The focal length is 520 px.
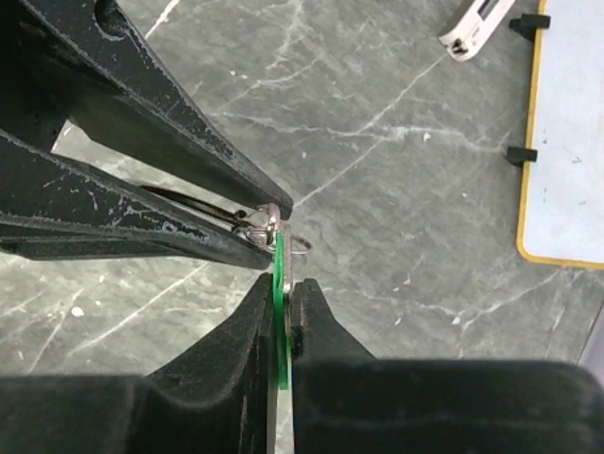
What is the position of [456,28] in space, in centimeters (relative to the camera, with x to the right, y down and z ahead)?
(15.4, -19.7, 50.4)

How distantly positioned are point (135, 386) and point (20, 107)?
0.402ft

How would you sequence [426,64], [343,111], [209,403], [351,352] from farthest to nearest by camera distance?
[426,64]
[343,111]
[351,352]
[209,403]

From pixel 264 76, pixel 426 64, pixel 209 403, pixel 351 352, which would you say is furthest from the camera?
pixel 426 64

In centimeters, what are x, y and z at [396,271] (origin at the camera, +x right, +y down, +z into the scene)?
(9.3, 4.4, 50.6)

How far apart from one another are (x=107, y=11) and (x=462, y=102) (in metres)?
0.486

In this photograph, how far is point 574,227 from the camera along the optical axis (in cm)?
54.2

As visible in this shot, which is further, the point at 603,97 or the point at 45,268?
the point at 603,97

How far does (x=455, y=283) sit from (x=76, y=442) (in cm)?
53.8

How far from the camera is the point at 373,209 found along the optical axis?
49.4cm

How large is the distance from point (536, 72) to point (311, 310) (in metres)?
0.539

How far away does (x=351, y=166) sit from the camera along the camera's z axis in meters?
0.484

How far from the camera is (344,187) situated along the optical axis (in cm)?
48.0

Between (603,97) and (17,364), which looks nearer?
(17,364)

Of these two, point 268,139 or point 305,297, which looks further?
point 268,139

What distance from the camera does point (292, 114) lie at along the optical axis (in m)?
0.457

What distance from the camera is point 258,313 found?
0.112 m

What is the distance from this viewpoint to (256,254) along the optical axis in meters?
0.158

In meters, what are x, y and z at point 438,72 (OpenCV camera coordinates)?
(0.141, -0.160, 0.528)

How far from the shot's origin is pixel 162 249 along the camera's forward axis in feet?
0.539

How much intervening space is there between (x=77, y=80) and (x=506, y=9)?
0.530 m

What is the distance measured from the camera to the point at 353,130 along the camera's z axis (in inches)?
19.06

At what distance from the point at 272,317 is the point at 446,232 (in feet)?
1.471
